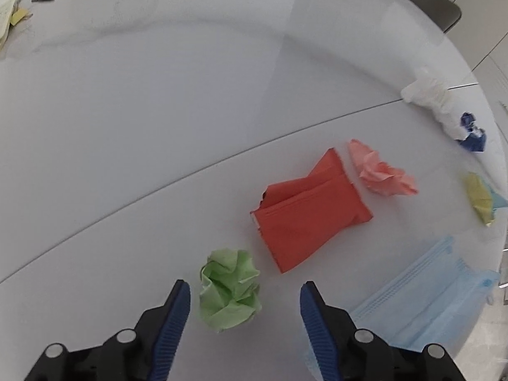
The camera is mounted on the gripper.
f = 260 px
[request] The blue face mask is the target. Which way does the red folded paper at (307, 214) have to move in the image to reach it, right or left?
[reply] right
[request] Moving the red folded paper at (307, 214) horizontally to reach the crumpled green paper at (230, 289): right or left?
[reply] left
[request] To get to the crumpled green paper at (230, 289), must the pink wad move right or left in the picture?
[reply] left
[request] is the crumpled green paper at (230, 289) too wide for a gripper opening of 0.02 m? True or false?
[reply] True.
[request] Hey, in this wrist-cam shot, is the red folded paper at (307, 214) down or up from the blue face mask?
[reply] up
